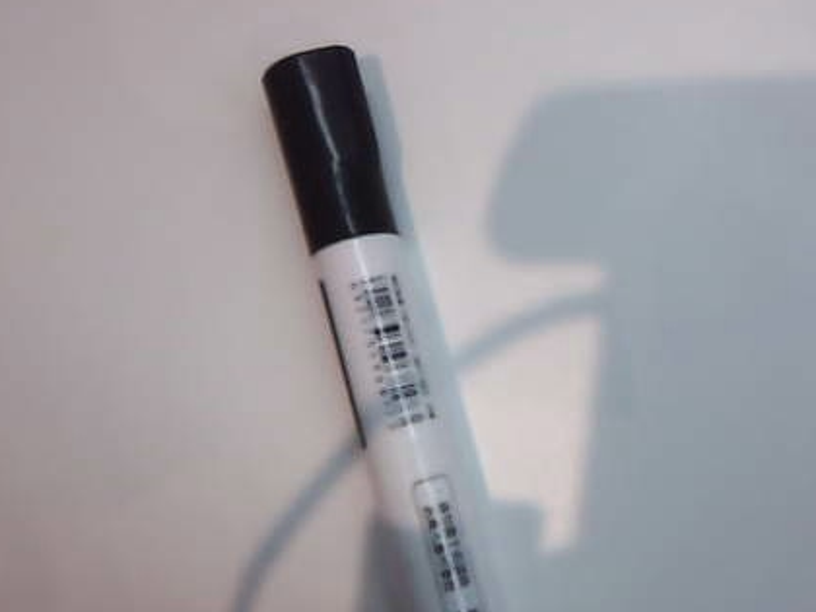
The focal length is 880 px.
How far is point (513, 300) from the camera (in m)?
0.145
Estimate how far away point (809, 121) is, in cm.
13.6
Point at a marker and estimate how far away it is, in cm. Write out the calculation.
Position in the image: (313, 88)
Opposite edges: (366, 452), (454, 430)
Apparent size = √((454 − 366)² + (452 − 430)²) = 91 px
True size ≈ 1.4 cm
Distance from the camera = focal length × true size ÷ apparent size = 880 × 1.4 ÷ 91 = 13.5 cm
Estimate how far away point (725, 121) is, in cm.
13.8
